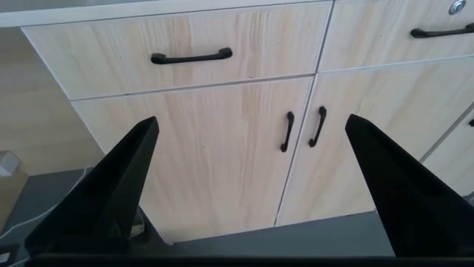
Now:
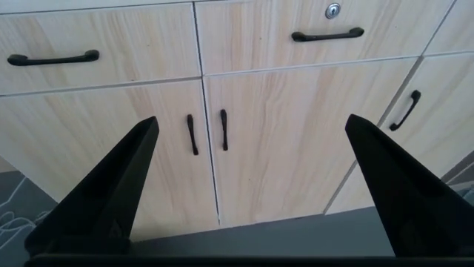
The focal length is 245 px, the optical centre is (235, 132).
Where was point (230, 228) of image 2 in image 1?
[281, 225]
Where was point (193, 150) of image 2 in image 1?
[282, 147]
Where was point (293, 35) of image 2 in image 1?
[412, 31]
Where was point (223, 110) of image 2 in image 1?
[322, 107]
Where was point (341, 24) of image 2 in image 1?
[461, 20]
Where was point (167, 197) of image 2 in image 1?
[237, 195]
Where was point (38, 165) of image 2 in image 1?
hidden
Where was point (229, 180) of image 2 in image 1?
[300, 176]
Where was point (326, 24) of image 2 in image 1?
[446, 20]
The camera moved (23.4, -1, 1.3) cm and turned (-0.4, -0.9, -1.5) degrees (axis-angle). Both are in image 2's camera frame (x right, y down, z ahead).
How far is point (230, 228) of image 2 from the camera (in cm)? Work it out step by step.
In image 1: (281, 225)
Lens distortion: small
Without the rotation = (281, 225) rotated by (0.4, 0.9, 1.5) degrees = (282, 225)
Shift in x = 282 - 230 = 52 px
Pixels from centre = 282 - 235 = 47 px
Depth = (focal length * move right - pixels from centre * move ahead) / shift = (245 * 23.4 - 47 * 1.3) / 52 = (5733 - 61.1) / 52 = 5671.9 / 52 = 109.1 cm
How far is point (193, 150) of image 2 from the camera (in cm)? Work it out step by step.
In image 1: (282, 147)
Lens distortion: small
Without the rotation = (282, 147) rotated by (0.4, 0.9, 1.5) degrees = (286, 147)
Shift in x = 286 - 193 = 93 px
Pixels from centre = 286 - 235 = 51 px
Depth = (focal length * move right - pixels from centre * move ahead) / shift = (245 * 23.4 - 51 * 1.3) / 93 = (5733 - 66.3) / 93 = 5666.7 / 93 = 60.9 cm
